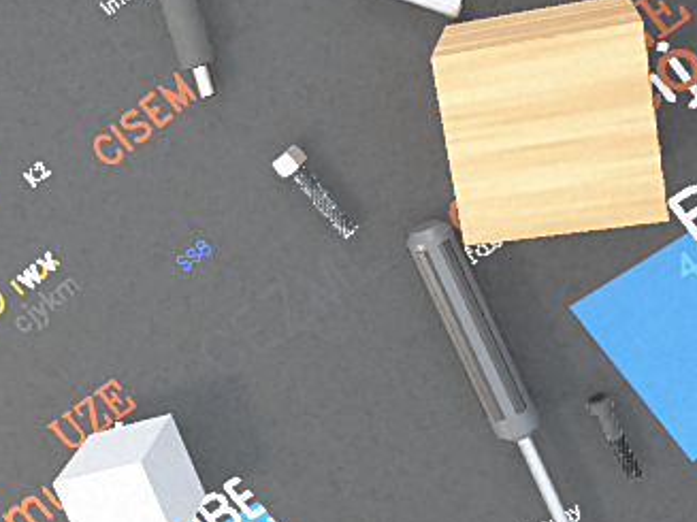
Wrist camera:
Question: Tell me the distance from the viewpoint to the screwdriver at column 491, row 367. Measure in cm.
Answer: 36.6 centimeters.

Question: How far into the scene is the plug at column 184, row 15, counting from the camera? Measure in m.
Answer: 0.345 meters.

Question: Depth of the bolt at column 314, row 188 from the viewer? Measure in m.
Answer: 0.363 meters.

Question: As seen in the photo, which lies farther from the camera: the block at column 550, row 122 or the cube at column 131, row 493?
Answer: The cube.

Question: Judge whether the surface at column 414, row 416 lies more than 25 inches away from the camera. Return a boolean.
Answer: False

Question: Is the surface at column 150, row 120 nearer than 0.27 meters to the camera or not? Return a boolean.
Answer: False

